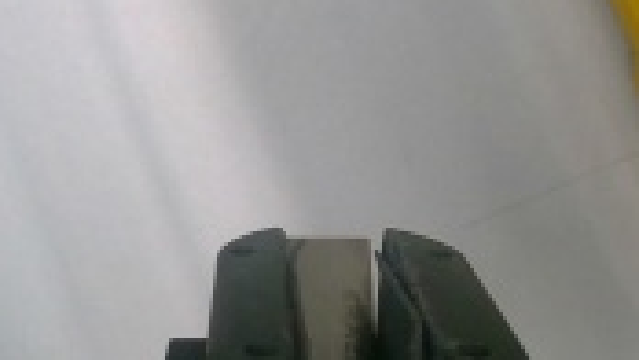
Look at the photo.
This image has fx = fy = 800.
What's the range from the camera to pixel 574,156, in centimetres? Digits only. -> 33.2
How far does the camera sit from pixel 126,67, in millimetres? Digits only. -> 338
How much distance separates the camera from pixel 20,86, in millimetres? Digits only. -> 337
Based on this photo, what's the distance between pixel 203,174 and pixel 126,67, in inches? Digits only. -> 2.2
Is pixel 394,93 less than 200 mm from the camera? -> no
